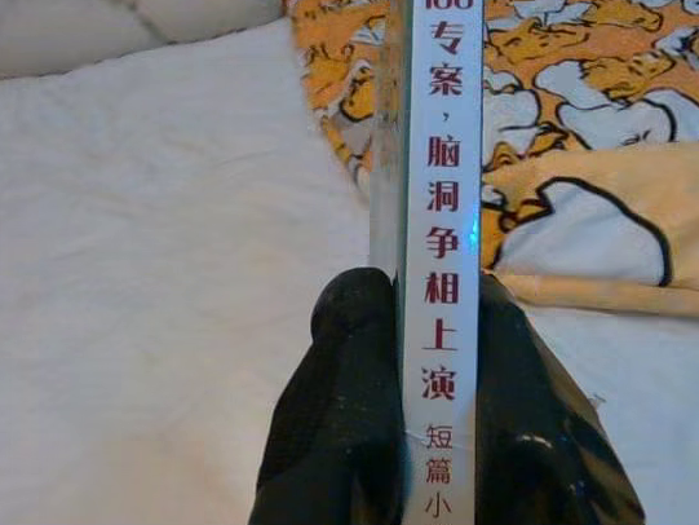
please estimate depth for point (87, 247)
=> 50.3 cm
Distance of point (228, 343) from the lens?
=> 37.8 cm
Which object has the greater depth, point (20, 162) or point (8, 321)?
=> point (20, 162)
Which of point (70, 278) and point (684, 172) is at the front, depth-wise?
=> point (684, 172)
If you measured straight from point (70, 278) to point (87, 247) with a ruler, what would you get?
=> 4.4 cm
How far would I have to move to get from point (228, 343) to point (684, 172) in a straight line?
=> 33.6 cm
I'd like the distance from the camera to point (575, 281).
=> 34.1 cm
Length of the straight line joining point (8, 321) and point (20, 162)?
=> 33.1 cm
